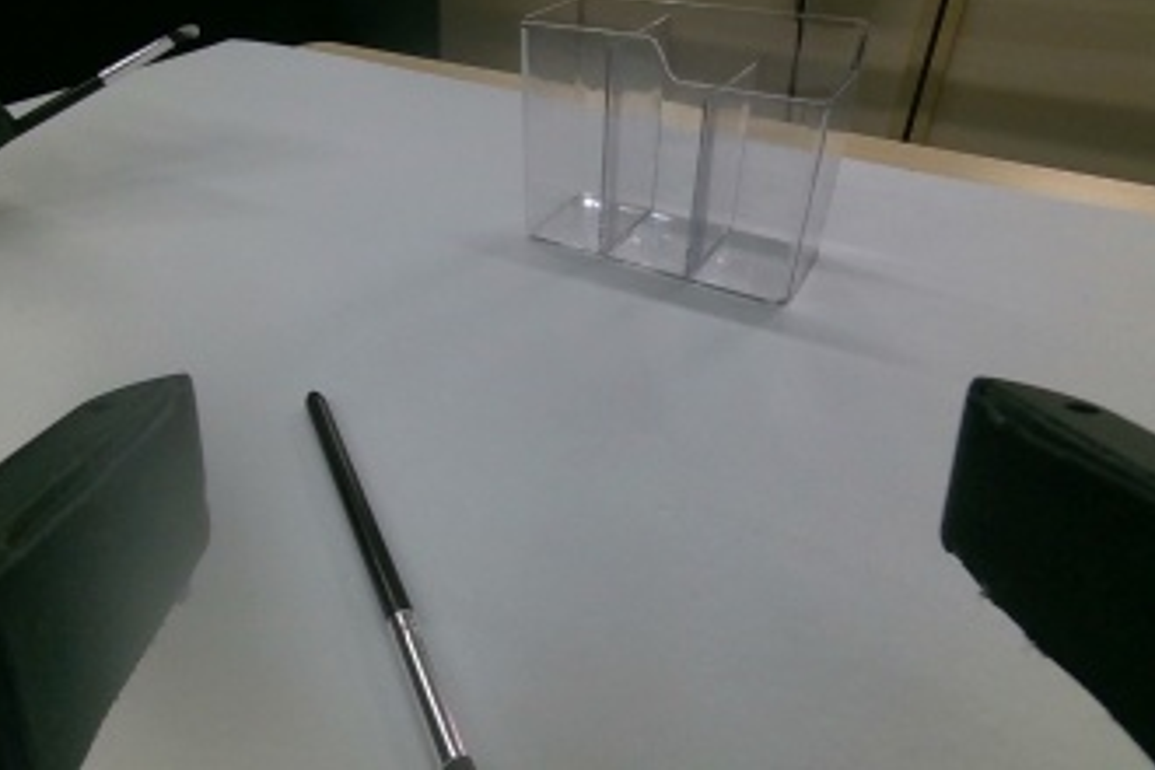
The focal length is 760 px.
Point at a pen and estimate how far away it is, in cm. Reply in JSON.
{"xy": [407, 635], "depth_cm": 19.3}
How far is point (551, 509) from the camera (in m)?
0.23
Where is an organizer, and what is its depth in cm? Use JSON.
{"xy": [687, 96], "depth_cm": 28.8}
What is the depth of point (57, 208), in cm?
41.1
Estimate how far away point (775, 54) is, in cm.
31.0
